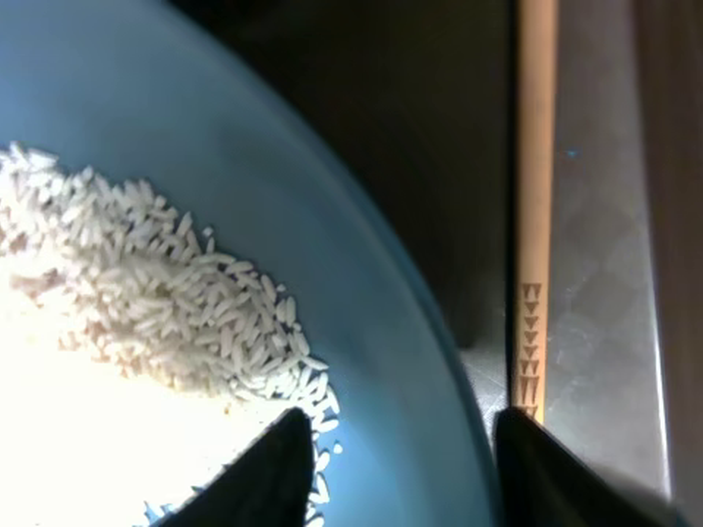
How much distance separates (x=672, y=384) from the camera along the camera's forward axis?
0.108 meters

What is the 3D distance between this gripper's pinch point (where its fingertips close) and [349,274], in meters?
0.034

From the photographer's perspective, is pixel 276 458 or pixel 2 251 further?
pixel 2 251

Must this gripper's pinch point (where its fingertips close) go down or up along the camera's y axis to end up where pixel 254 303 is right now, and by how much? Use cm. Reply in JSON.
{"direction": "up", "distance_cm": 2.5}

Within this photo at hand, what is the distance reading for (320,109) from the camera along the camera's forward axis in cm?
10.2

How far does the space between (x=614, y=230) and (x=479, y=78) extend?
45 mm

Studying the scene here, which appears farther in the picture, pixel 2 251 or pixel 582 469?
pixel 2 251

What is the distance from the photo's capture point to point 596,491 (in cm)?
5.8

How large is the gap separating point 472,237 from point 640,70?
0.164 ft

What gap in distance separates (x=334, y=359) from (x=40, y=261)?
6.9 centimetres

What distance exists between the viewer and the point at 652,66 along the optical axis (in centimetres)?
9.4

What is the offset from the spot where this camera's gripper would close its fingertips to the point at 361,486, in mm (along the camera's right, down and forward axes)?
(-6, 20, 20)

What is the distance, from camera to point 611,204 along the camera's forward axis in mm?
101

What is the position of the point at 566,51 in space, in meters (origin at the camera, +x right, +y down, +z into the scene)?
(0.045, -0.044, 0.095)

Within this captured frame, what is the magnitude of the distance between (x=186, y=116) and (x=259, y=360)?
0.055m

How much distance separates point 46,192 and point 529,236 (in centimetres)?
10.7

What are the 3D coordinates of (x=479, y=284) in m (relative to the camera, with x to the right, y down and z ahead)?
(0.029, 0.005, 0.107)

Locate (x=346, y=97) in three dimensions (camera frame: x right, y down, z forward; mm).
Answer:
(-1, -35, 102)

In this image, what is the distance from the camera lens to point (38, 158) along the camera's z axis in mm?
110

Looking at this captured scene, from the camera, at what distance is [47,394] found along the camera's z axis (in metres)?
0.119

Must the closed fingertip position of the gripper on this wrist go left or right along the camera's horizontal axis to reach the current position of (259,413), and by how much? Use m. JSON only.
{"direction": "left", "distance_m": 0.030}

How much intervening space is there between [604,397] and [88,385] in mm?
123

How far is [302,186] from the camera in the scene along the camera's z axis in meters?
0.101

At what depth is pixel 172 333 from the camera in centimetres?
11.3
